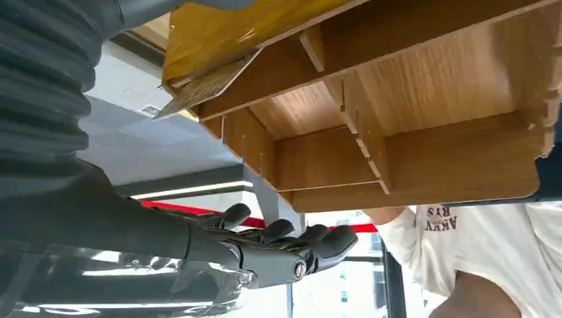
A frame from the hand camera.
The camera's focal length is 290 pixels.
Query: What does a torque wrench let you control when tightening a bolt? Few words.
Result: How much torque is applied
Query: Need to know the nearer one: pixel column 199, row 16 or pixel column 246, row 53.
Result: pixel column 246, row 53
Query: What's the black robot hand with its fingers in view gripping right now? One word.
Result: Nothing
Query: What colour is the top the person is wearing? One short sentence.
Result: The person's top is white.
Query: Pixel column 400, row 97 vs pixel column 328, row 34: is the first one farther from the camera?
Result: yes
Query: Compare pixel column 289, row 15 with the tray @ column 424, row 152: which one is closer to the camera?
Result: pixel column 289, row 15
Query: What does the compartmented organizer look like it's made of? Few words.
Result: Wood, or wood-look board
